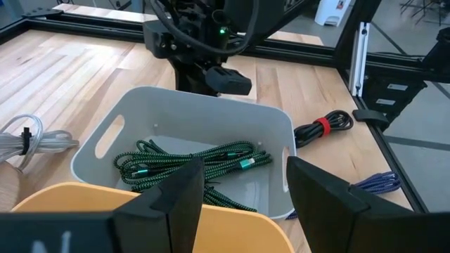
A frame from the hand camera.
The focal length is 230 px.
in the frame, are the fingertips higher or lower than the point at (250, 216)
higher
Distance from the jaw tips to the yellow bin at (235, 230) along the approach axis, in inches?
1.9 in
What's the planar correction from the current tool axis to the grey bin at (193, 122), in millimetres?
left 55 mm, down 39 mm
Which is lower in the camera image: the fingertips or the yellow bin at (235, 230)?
the yellow bin at (235, 230)
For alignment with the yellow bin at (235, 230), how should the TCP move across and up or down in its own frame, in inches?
left 0.1 in, down 3.4 in
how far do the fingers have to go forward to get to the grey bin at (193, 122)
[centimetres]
18.7 cm
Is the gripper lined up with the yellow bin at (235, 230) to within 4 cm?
no
